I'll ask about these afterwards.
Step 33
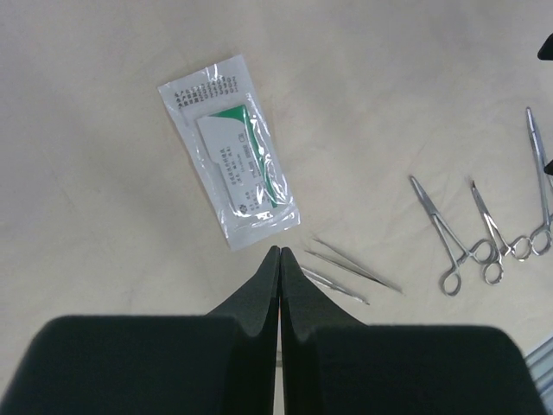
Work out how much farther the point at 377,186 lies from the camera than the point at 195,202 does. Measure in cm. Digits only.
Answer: 3.9
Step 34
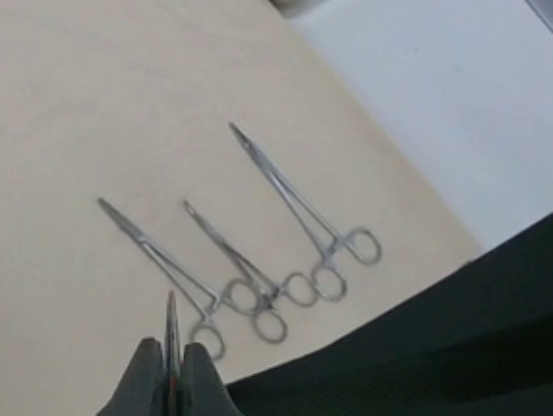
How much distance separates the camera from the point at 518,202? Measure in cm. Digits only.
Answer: 72.0
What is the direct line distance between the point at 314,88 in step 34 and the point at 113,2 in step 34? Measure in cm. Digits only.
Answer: 18.1
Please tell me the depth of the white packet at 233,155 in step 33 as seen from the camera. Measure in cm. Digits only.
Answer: 24.4
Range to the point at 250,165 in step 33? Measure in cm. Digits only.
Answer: 24.9
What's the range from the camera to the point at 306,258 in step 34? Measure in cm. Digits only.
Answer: 58.8
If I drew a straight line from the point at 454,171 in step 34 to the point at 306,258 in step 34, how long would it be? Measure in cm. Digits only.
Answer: 18.7
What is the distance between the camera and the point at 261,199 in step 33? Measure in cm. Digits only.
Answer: 25.9
